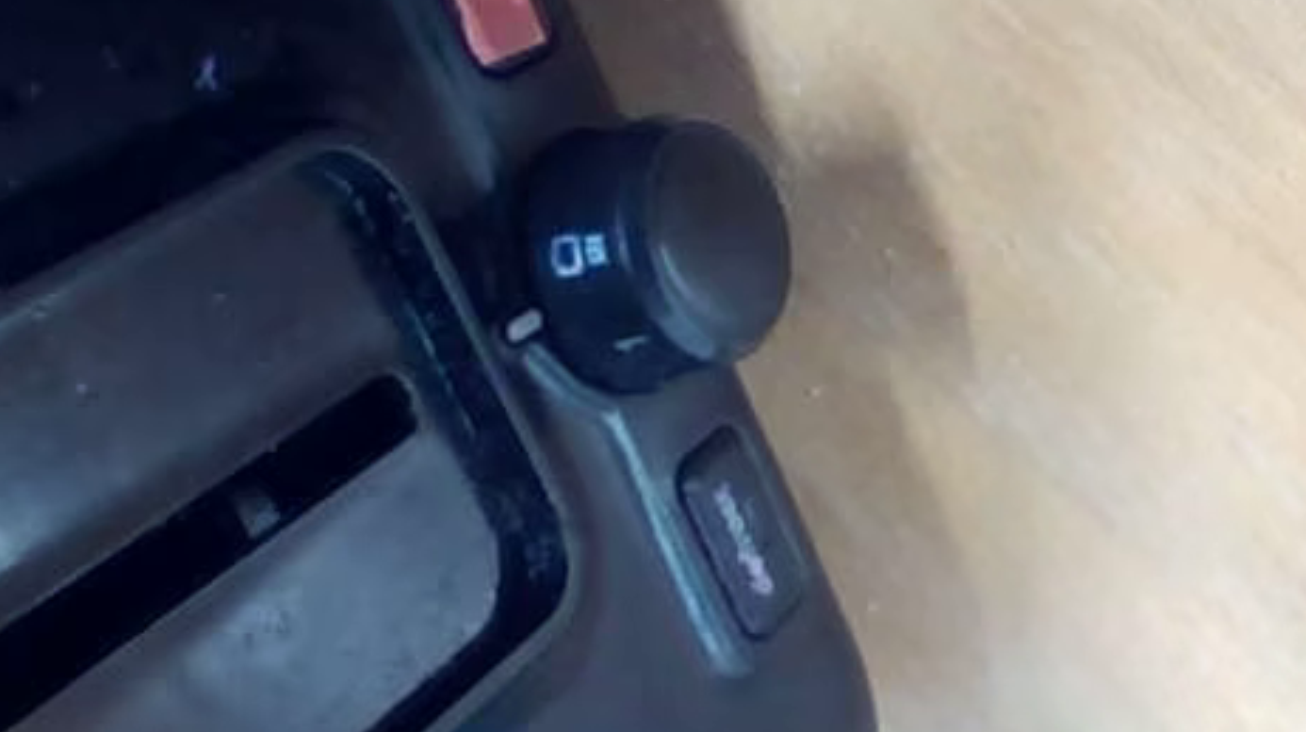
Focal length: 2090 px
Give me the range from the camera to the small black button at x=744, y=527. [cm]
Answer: 31.0
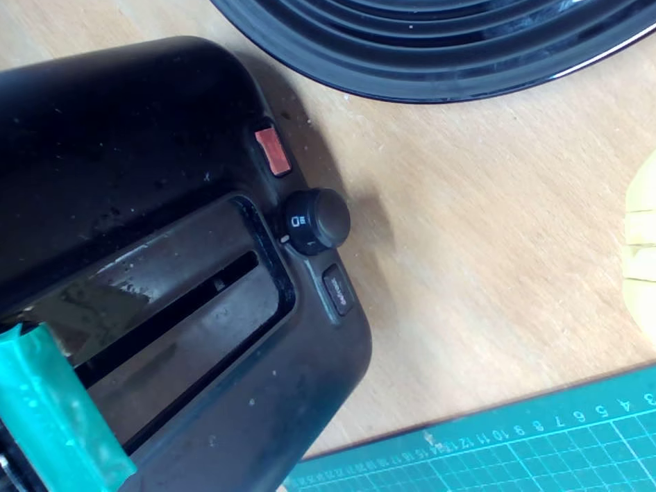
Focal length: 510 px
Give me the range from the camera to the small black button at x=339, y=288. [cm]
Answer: 30.9
